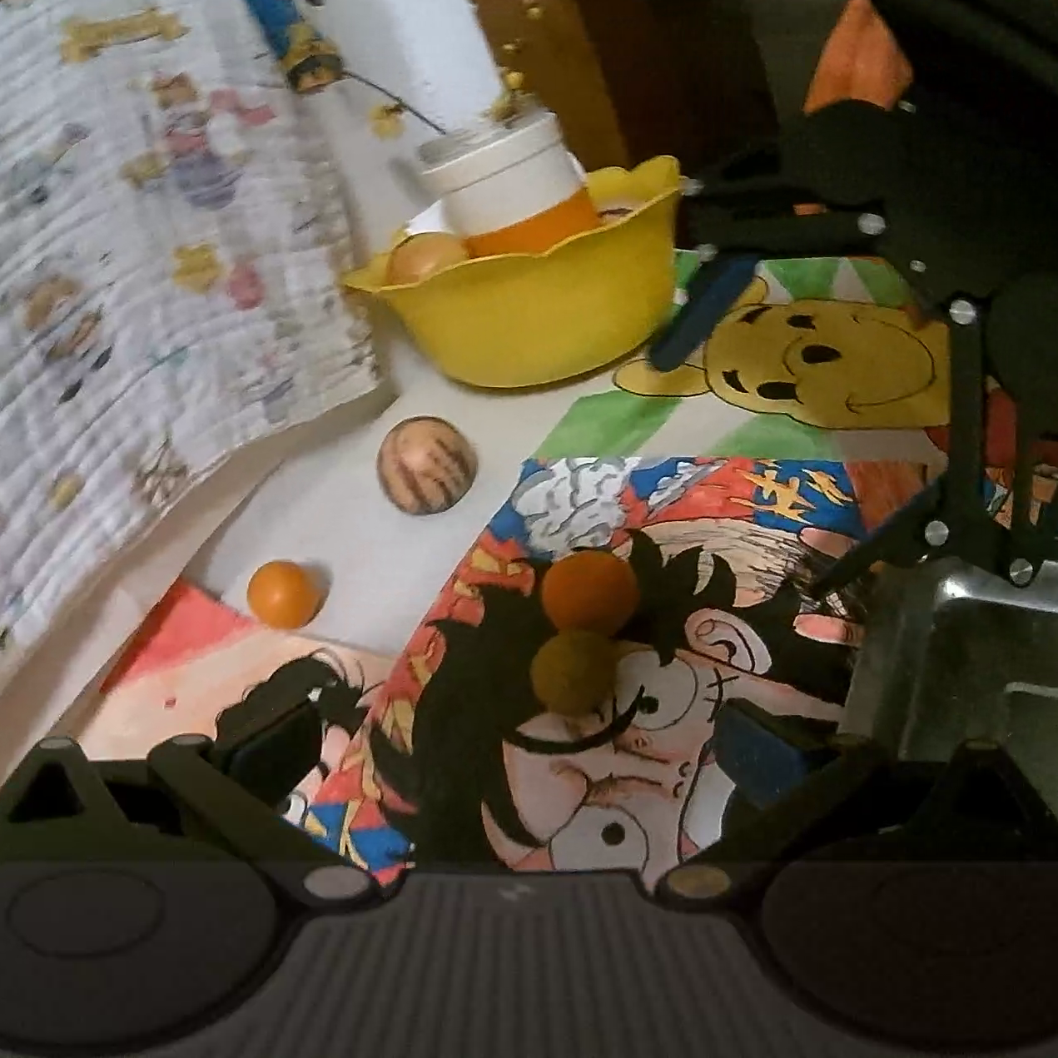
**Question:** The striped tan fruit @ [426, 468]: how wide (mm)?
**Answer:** ~50 mm.

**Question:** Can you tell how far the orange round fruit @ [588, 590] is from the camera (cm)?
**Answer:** ~21 cm.

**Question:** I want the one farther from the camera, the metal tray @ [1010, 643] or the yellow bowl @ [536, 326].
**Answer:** The yellow bowl.

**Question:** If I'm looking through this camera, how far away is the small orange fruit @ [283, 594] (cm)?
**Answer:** ~27 cm.

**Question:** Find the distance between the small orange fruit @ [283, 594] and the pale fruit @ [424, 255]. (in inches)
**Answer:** ~8 in.

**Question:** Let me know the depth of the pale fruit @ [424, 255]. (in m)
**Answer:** ~0.32 m.

